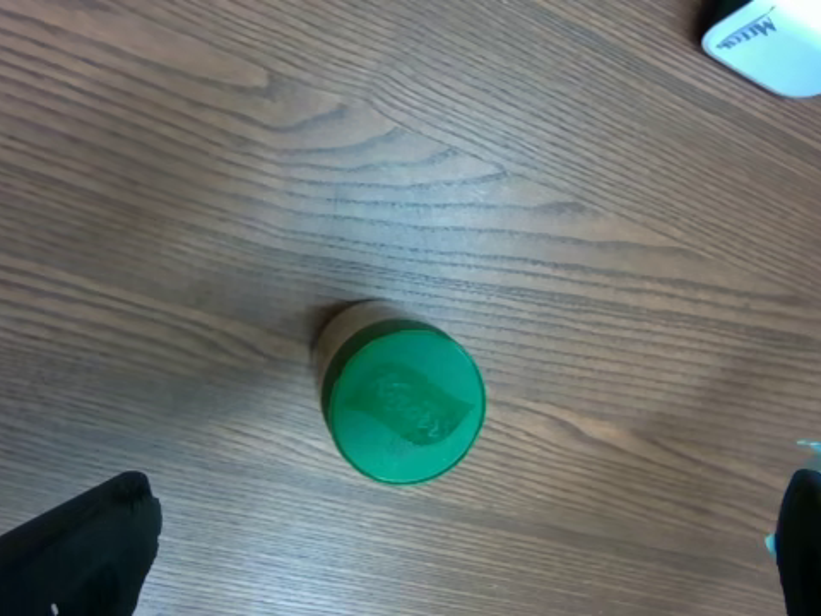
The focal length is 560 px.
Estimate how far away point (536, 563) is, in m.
0.351
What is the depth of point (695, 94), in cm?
33.5
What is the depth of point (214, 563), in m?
0.297
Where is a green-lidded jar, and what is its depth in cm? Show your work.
Position in the image: (402, 384)
Opposite edges: (356, 466), (431, 325)
Apparent span = √((431 - 356)² + (466 - 325)²) = 160 px
True span ≈ 6.3 cm
Depth = focal length · true span / apparent span = 560 · 6.3 / 160 = 22.1 cm
